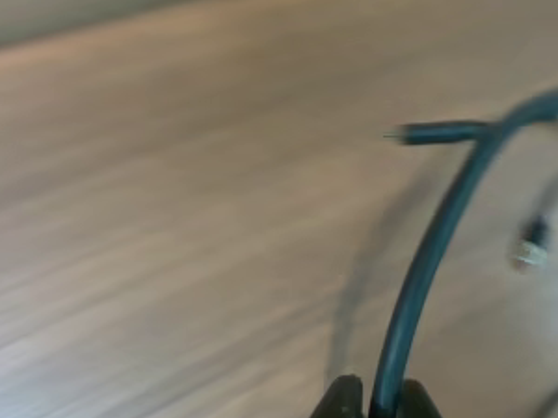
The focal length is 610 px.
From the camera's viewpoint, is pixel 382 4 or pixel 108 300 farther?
pixel 382 4

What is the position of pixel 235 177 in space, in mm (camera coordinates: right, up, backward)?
(-25, 20, -381)

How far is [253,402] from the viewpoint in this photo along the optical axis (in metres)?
0.335

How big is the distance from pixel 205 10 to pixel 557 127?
10.29 inches

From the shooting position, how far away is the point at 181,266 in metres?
0.360

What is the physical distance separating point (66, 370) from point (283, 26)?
10.01 inches

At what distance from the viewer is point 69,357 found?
0.340 m

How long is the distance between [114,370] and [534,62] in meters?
0.351

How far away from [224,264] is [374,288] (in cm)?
9.0

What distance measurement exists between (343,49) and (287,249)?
0.498ft

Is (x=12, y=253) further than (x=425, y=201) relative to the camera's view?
No

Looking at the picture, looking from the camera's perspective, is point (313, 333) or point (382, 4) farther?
point (382, 4)

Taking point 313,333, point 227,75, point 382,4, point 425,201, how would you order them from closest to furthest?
point 313,333 → point 425,201 → point 227,75 → point 382,4

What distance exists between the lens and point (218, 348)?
345 mm

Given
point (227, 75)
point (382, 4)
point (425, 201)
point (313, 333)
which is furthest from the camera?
point (382, 4)

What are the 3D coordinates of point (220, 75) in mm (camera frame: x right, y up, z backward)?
(-37, 88, -406)

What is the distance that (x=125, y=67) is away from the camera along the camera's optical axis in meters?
0.404

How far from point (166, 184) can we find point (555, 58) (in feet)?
0.977

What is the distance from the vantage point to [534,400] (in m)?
0.340

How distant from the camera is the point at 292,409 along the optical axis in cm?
33.5

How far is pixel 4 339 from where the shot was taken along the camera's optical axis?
1.125 feet

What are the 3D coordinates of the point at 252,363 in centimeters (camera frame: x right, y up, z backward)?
(-1.3, -8.5, -34.2)

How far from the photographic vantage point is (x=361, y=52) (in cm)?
42.0
